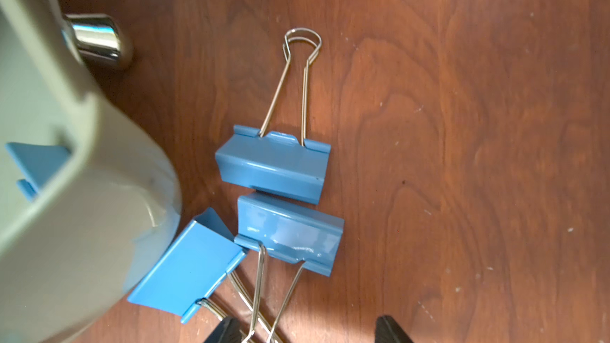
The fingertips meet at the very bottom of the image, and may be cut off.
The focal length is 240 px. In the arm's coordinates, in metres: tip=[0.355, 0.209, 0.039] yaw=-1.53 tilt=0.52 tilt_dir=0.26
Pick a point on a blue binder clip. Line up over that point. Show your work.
Blue binder clip: pixel (267, 163)
Spot straight below the gripper: (318, 303)
Offset right in the image ≈ -0.022 m
Offset up in the image ≈ 0.066 m
Image right, in the arm's axes = (cos(yaw), sin(yaw)) = (cos(-1.53), sin(-1.53)) = (0.041, -0.999)
Image up, in the arm's axes = (-sin(yaw), cos(yaw)) = (0.999, 0.041)
Move = offset right * image right + offset up * image up = -0.022 * (0.041, -0.999) + 0.066 * (0.999, 0.041) = (0.065, 0.025) m
New position = tip + move = (0.355, 0.209) + (0.065, 0.025) = (0.420, 0.234) m
Distance to move = sqrt(0.065^2 + 0.025^2) = 0.070 m
Lined up before moving (within 0.02 m)? 0.070 >= 0.02, so no
